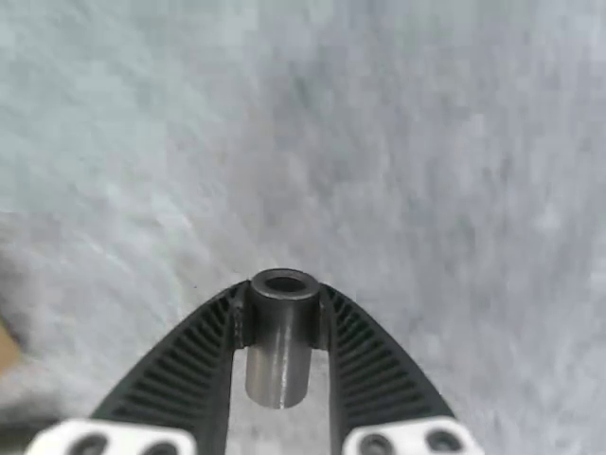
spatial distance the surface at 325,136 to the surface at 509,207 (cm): 6
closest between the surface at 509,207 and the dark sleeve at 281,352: dark sleeve at 281,352
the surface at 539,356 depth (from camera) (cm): 14
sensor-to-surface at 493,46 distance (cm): 13
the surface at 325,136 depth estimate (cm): 14
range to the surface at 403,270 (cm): 14
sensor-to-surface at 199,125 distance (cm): 14
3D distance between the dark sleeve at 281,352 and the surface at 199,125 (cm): 8
